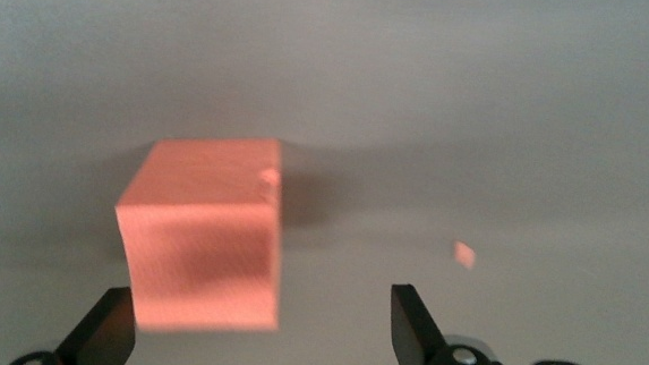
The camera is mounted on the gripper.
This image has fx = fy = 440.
1. How far must I translate sideways so my jaws align with the orange block at x=204, y=238?
left 0.021 m
